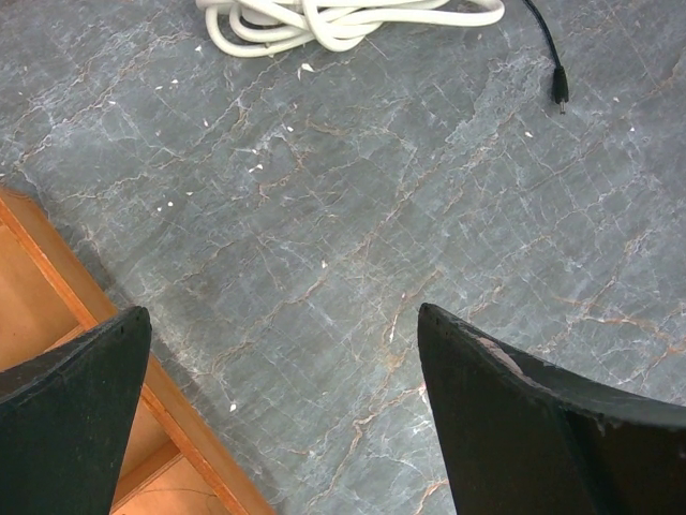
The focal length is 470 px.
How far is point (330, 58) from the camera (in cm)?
30.2
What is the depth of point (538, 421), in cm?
7.9
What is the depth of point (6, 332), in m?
0.273
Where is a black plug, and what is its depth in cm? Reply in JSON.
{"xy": [560, 79], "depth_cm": 32.0}
